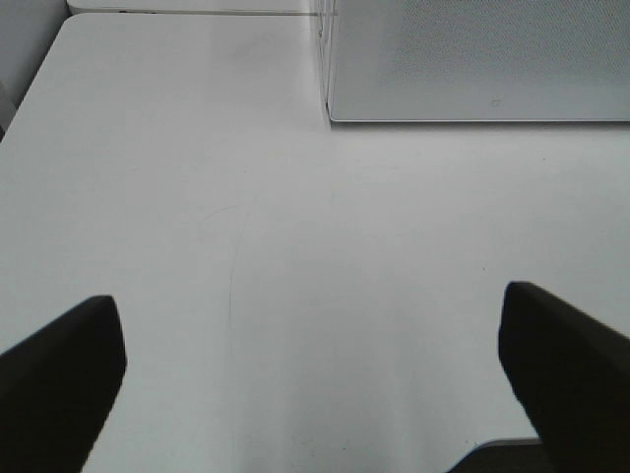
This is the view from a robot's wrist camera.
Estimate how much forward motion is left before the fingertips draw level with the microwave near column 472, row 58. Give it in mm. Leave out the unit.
394

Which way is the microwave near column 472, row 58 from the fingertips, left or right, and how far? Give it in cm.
16.1 to the right

